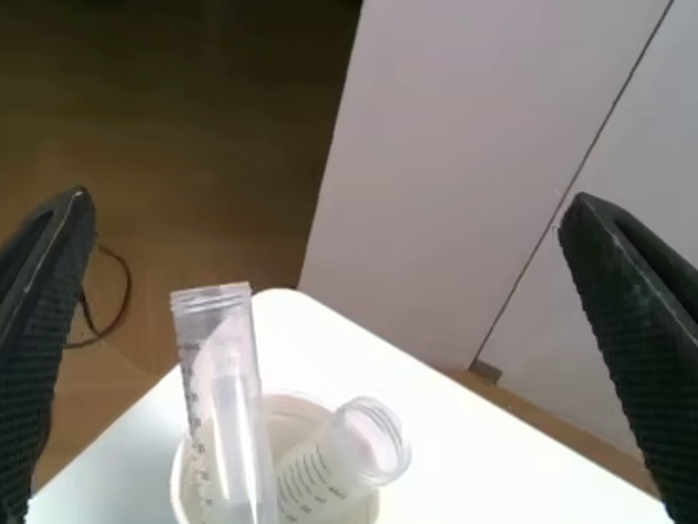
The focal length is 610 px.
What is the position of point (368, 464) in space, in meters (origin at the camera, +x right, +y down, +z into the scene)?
(0.006, 0.068, 0.213)

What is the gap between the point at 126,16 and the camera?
2.410 m

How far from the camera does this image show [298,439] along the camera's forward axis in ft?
0.787

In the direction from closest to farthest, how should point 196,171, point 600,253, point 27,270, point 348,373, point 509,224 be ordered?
point 27,270
point 600,253
point 348,373
point 509,224
point 196,171

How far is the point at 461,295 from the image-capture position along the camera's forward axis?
1.236 metres

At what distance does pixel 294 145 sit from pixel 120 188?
1.916ft

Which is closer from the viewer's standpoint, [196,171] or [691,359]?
[691,359]

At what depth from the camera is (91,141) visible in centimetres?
177.4

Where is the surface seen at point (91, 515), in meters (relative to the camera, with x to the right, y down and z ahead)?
(-0.120, 0.118, 0.277)

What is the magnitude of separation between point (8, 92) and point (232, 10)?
1110 millimetres

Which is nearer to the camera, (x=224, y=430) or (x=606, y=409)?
(x=224, y=430)

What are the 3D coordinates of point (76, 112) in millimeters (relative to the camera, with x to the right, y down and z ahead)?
(-881, -482, 1868)

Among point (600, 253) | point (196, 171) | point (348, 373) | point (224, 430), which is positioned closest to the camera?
point (600, 253)

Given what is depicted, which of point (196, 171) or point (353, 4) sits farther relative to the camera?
point (353, 4)

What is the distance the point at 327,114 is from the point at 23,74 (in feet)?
3.498

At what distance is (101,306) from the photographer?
1336 mm

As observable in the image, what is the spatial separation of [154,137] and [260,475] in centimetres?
178.7

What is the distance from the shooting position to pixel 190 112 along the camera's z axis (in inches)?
78.16

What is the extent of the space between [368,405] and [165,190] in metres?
1.567

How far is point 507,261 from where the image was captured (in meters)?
1.170

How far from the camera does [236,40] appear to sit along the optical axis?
2.411m

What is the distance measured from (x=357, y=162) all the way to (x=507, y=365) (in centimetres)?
55.0

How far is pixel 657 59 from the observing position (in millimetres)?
898
